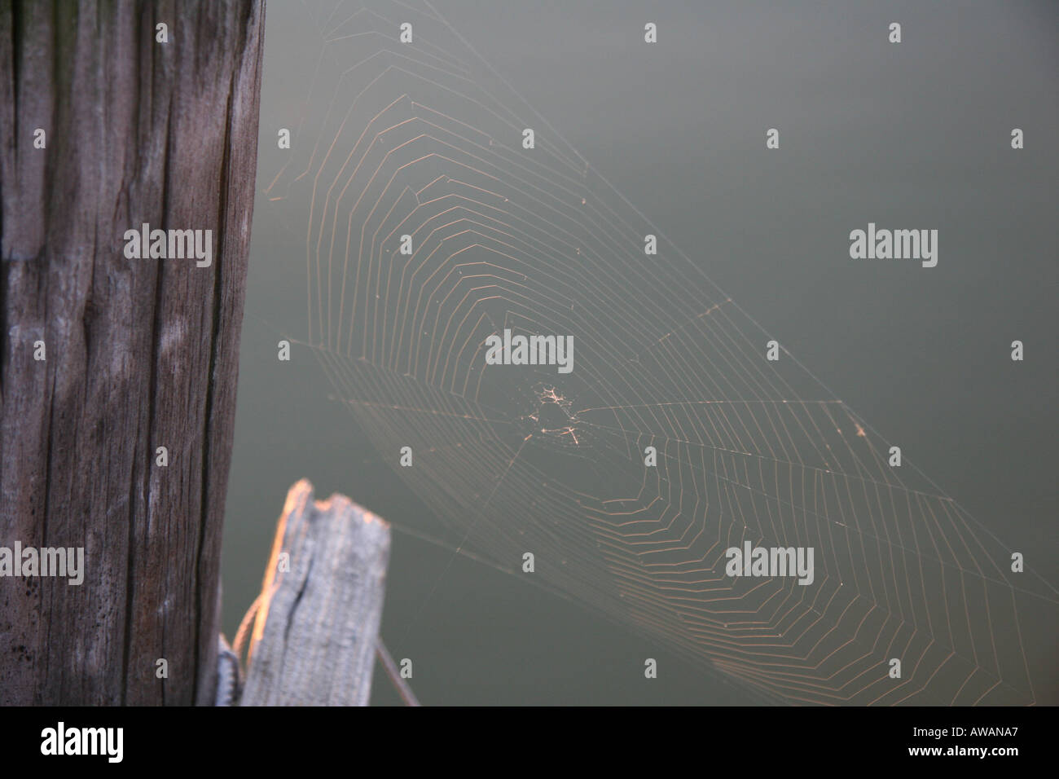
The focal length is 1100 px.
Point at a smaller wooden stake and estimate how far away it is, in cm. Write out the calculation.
Location: (318, 605)
Edge pixels: (300, 704), (340, 496)
Size in the image = √((340 − 300)² + (704 − 496)²) = 212 px
Actual size ≈ 15.0 cm
Depth = focal length × actual size / size in the image = 1100 × 15.0 / 212 = 77.8 cm
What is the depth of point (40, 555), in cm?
76.6
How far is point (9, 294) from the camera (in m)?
0.733
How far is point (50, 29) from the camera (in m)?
0.711
